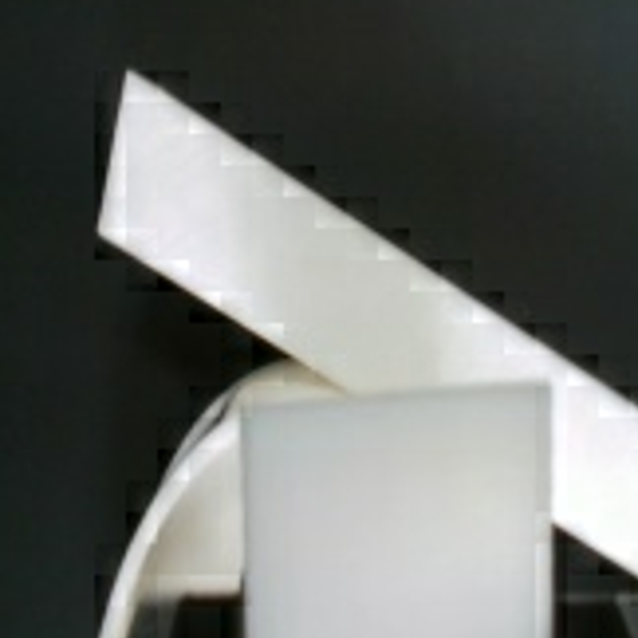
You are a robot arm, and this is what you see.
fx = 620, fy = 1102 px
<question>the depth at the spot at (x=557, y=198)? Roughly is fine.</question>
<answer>about 7 inches</answer>
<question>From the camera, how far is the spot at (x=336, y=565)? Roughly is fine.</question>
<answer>about 3 inches</answer>
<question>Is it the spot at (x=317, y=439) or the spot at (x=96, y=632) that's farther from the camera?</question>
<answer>the spot at (x=96, y=632)</answer>
